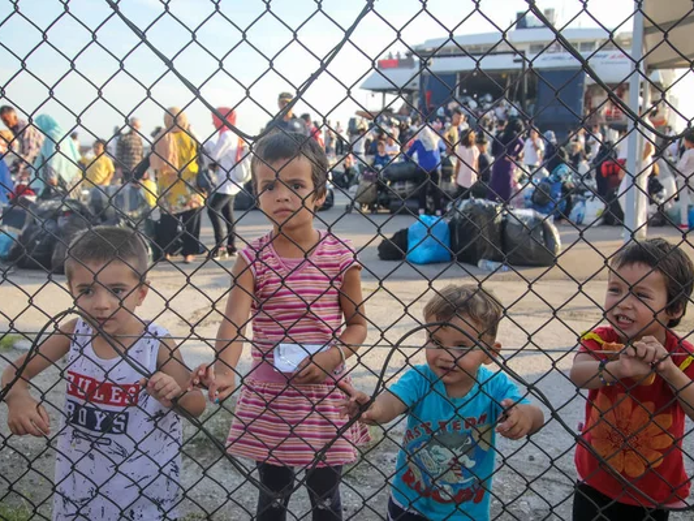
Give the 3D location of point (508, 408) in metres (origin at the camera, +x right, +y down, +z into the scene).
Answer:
(0.43, 0.40, 1.78)

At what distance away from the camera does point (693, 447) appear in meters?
3.18

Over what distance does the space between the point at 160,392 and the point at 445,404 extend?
2.68ft

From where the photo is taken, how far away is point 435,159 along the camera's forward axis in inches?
440

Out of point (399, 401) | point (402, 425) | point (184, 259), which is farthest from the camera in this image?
point (184, 259)

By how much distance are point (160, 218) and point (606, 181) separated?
8569 mm

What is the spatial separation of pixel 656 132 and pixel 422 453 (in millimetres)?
1109

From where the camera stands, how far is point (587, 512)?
2.07 metres

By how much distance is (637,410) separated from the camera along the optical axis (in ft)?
6.43

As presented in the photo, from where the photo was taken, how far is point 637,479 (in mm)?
1973

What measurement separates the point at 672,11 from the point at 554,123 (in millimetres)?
22143

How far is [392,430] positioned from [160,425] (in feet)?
5.16

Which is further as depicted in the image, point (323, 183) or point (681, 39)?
point (681, 39)

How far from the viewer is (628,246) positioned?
196cm

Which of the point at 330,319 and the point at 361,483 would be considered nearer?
the point at 330,319

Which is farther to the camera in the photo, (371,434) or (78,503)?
(371,434)

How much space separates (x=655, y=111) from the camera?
177 cm

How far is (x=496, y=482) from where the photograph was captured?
9.50 feet

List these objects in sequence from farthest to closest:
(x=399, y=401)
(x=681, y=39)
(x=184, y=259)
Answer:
(x=184, y=259) → (x=681, y=39) → (x=399, y=401)

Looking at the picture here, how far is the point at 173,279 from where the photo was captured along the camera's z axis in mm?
7121

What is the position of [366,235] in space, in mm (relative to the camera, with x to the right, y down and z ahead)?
(303, -393, 10308)

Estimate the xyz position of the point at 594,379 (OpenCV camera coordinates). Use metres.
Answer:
(0.69, 0.33, 1.85)

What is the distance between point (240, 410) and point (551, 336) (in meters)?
3.38
